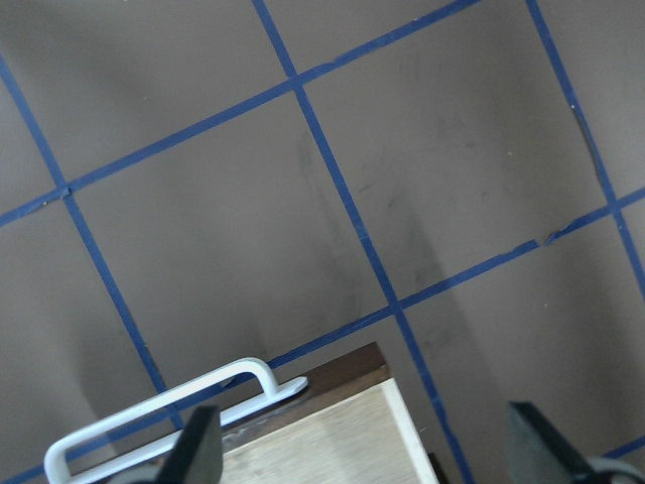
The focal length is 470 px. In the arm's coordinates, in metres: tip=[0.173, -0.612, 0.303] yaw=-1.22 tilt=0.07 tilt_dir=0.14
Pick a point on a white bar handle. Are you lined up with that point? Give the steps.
White bar handle: at (56, 469)
Going straight down, the gripper lands at: (333, 294)
Offset right in the picture ≈ -0.196 m
Offset up in the picture ≈ -0.099 m
Picture right, in the arm's axes = (cos(yaw), sin(yaw)) = (cos(-1.22), sin(-1.22)) = (0.344, -0.939)
Picture up, in the arm's axes = (-sin(yaw), cos(yaw)) = (0.939, 0.344)
Move = offset right × picture right + offset up × picture up = -0.196 × (0.344, -0.939) + (-0.099) × (0.939, 0.344) = (-0.160, 0.150) m
New position = tip + move = (0.173, -0.612) + (-0.160, 0.150) = (0.013, -0.462) m
Length of the move = √((-0.160)² + 0.150²) = 0.219 m
Lined up (within 0.02 m)? 0.219 ≥ 0.02, so no
